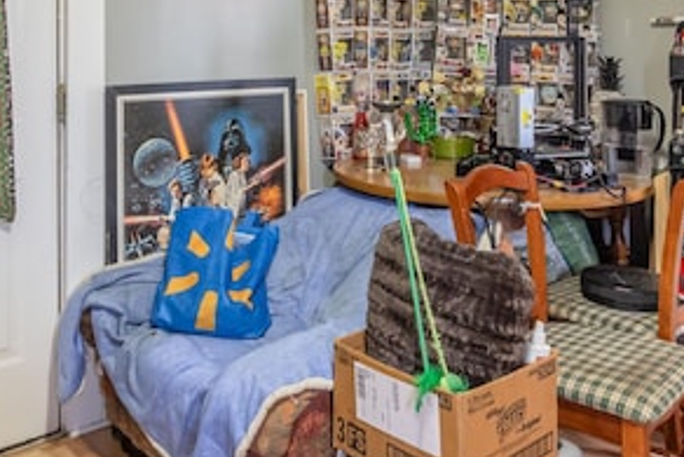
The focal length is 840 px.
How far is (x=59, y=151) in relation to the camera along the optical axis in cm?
260

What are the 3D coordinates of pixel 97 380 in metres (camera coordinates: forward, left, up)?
(2.75, 0.78, -0.48)

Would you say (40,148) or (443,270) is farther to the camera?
(40,148)

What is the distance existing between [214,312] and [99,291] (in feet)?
1.46

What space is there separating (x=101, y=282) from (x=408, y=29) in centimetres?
154

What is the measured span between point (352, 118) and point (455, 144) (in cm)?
41

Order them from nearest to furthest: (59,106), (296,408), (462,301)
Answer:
(462,301) < (296,408) < (59,106)

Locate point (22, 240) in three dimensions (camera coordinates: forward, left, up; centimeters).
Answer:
(258, 96, -3)

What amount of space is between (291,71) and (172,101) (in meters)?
0.50

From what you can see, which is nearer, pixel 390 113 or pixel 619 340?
pixel 619 340

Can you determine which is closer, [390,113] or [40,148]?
[40,148]

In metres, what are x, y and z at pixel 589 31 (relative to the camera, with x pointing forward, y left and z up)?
(3.01, -0.92, 0.73)

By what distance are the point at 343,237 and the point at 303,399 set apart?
82 cm

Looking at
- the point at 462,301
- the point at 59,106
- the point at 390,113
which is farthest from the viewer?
the point at 390,113

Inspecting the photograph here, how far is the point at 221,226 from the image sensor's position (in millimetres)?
2241

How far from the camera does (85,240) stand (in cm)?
267

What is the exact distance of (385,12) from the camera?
319 cm

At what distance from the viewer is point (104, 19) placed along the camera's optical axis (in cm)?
259

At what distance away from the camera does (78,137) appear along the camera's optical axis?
2598 millimetres

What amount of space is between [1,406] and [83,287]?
17.2 inches

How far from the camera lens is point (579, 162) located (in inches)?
99.1

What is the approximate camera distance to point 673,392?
5.98ft

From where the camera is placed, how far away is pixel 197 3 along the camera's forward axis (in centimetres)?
278
